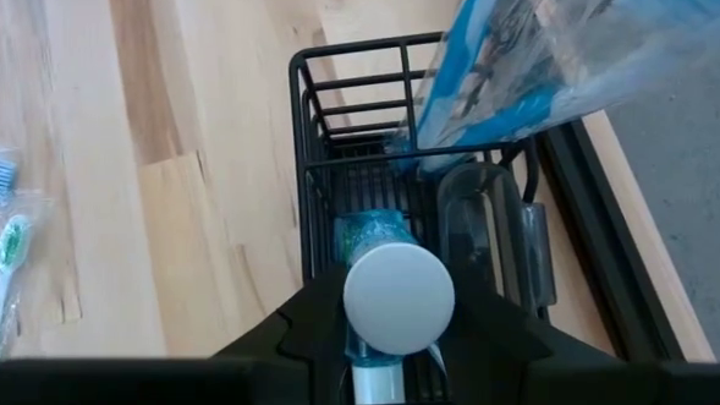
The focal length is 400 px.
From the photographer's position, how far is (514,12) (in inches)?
3.39

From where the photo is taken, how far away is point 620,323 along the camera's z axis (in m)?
0.19

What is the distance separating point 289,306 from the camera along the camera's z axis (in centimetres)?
7.7

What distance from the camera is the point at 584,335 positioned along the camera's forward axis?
0.20 meters

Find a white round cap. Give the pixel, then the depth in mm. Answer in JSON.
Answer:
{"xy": [400, 296], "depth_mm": 80}

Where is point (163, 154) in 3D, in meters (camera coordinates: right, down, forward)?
(-0.118, -0.028, 0.235)

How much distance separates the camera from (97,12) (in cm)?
25.8

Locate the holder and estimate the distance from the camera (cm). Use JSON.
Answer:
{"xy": [364, 125], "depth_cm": 21.7}

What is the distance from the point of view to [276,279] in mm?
216

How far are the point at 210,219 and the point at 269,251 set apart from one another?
1.56 inches

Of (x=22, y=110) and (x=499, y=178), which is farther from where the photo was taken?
(x=22, y=110)

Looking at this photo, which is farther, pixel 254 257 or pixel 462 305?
pixel 254 257

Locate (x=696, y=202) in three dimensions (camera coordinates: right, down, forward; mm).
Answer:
(586, 0, 698)

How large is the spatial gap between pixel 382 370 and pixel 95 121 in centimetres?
22.4

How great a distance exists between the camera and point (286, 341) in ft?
0.21

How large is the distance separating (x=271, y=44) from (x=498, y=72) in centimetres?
18.1

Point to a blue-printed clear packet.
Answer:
[536, 63]

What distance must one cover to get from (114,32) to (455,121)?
0.789 feet

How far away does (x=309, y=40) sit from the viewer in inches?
9.63
